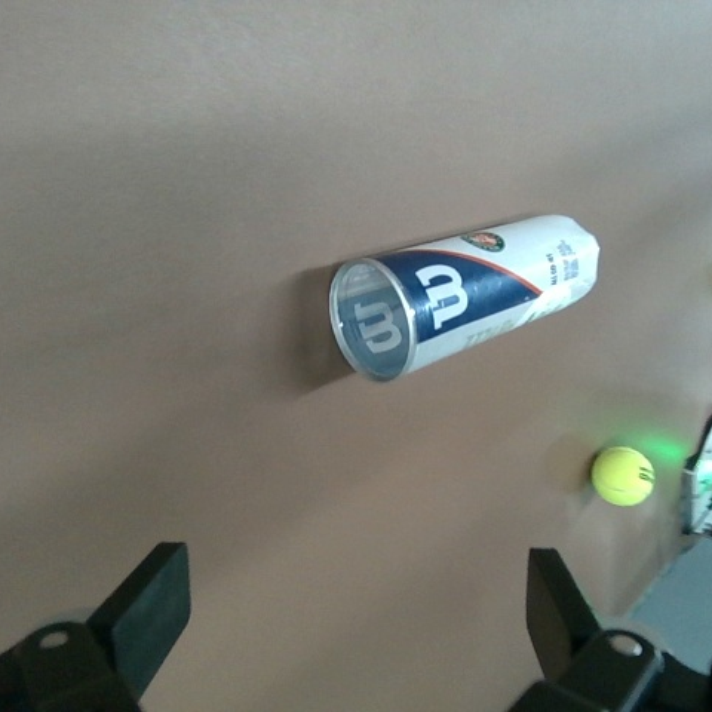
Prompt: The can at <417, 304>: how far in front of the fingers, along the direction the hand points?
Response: 0.16 meters

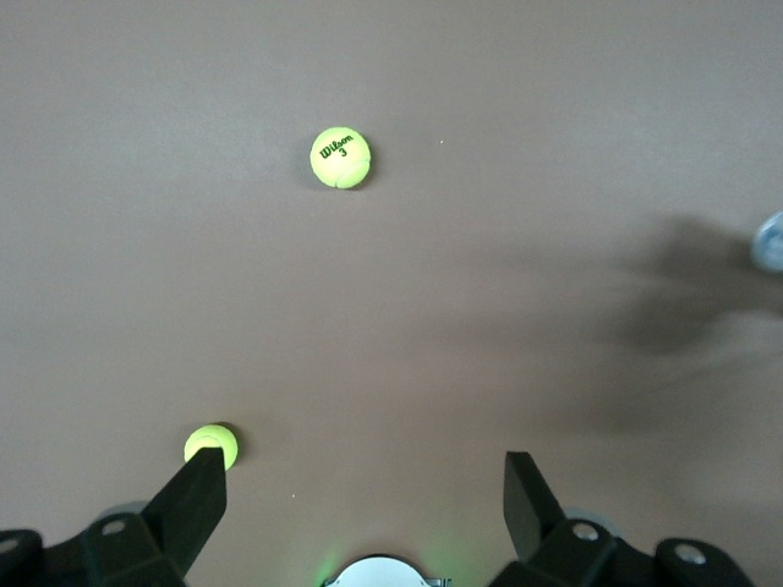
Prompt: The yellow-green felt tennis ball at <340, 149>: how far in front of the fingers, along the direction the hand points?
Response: 0.38 meters

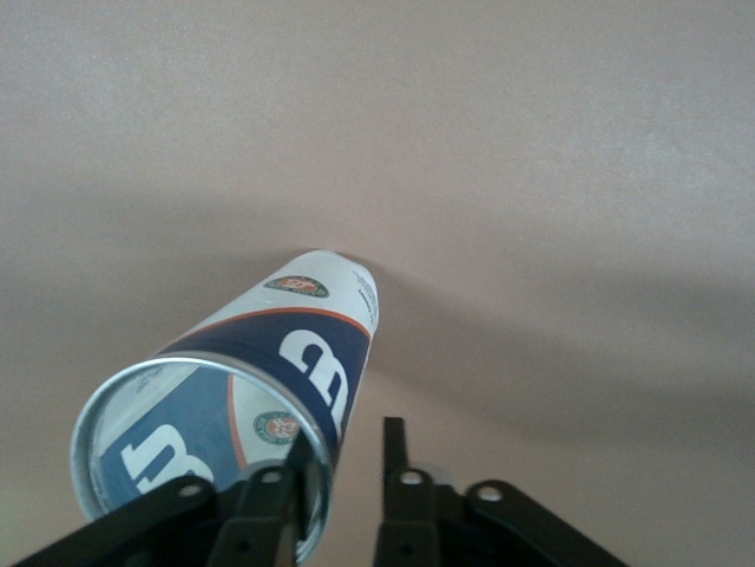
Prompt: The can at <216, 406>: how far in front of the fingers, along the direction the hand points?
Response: 0.02 meters

